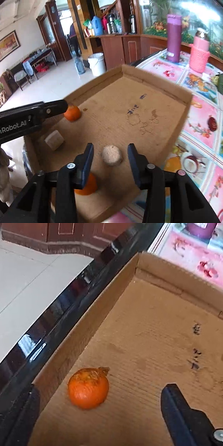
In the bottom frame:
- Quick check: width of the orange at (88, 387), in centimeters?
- roughly 3.2cm
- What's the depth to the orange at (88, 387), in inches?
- 6.6in from the camera.
